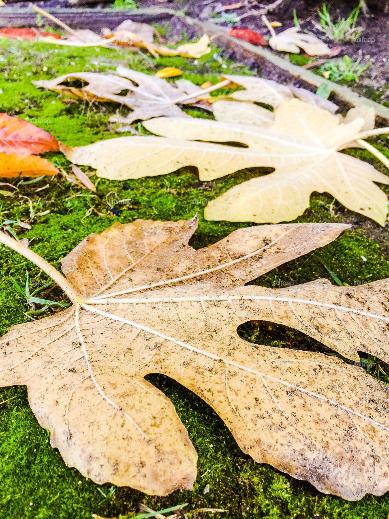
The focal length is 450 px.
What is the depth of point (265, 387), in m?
0.215
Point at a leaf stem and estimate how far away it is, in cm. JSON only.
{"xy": [198, 93], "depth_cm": 42.6}
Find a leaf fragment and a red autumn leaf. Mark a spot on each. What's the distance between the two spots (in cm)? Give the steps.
Leaf fragment: pixel (298, 42), depth ≈ 64.0 cm
Red autumn leaf: pixel (248, 36), depth ≈ 65.5 cm
Offset across the image ≈ 7.2 cm
Depth offset = 65.5 − 64.0 = 1.5 cm
Straight-line distance = √(offset across the image² + depth offset²) = √(7.2² + 1.5²) = 7.4 cm
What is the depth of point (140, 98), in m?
0.430
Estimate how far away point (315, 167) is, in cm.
33.6
